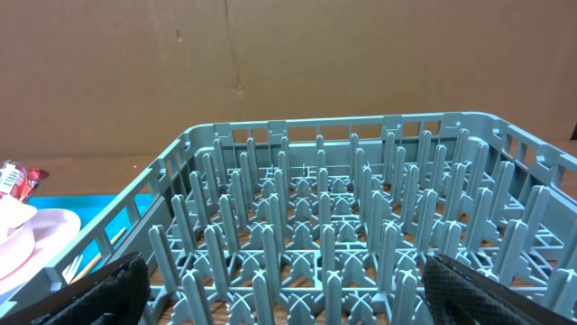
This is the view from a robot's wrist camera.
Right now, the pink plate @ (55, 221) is 449 mm from the gripper tips.
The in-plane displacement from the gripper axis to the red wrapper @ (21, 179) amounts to 343 mm left and 105 mm down.
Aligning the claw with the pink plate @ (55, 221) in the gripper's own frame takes 323 mm left and 173 mm down.
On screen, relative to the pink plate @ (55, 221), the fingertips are lower.
